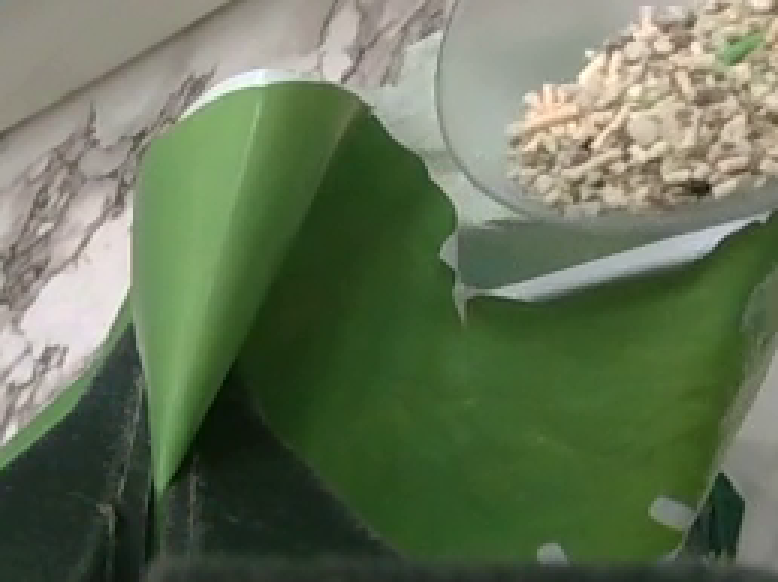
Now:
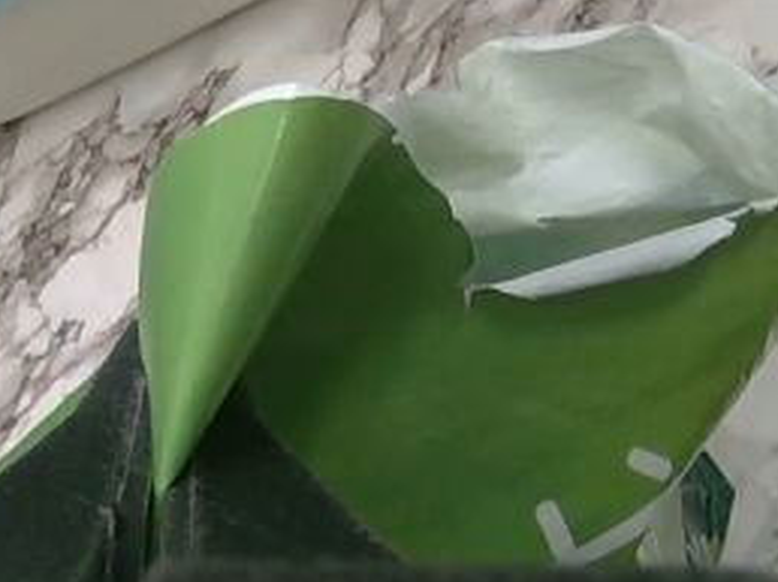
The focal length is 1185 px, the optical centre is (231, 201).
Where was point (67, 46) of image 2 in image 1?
[36, 62]
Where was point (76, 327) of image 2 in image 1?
[60, 352]
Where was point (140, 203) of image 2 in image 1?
[121, 216]
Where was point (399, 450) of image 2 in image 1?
moved
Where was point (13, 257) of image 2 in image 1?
out of view
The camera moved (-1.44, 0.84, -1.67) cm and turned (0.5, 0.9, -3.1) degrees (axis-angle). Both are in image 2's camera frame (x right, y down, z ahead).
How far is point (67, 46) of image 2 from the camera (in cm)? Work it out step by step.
Match in image 1: (36, 62)
Lens distortion: small
Corrected for the turn = (36, 62) rotated by (-0.5, -0.9, 3.1) degrees = (25, 61)
Disparity in x = 25 - 67 = -42 px
Pixels from centre = 25 - 231 = -206 px
Depth = (focal length * move right - pixels from centre * move ahead) / disparity = (1185 * (-1.44) - (-206) * (-1.67)) / (-42) = (-1706.4 - 344.02) / (-42) = -2050.42 / (-42) = 48.8 cm
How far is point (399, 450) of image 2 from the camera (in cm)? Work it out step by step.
Match in image 1: it moved, so can't triangulate
Depth by eye ~ 14.6 cm
